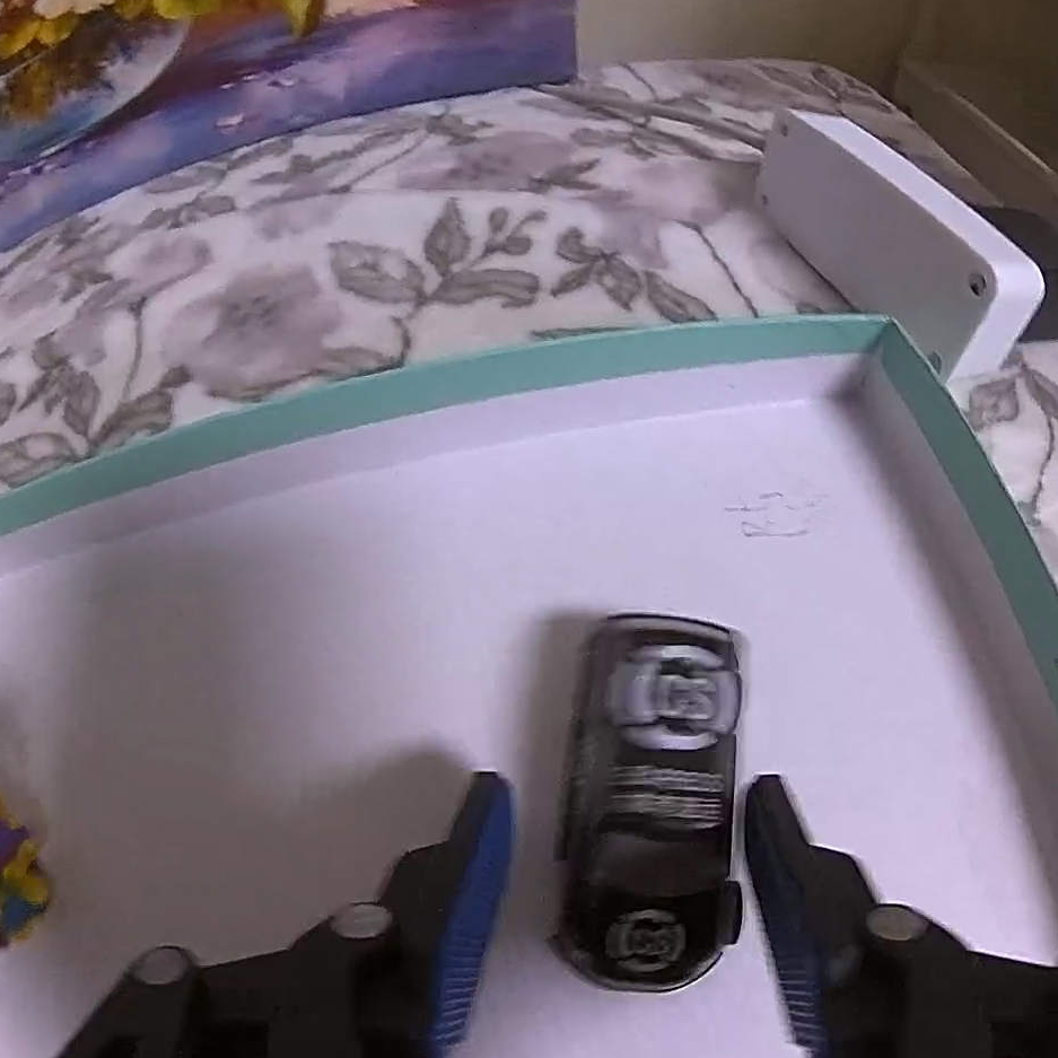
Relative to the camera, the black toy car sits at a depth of 0.111 m.
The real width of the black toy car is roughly 0.030 m.
